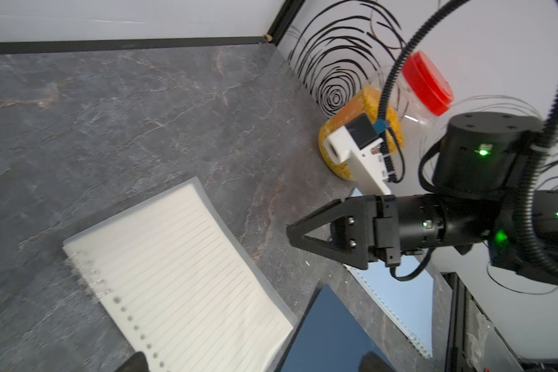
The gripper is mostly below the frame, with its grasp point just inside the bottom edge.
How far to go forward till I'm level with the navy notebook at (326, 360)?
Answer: about 14.2 cm
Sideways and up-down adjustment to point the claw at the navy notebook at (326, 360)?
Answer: right 9.0 cm, down 20.3 cm
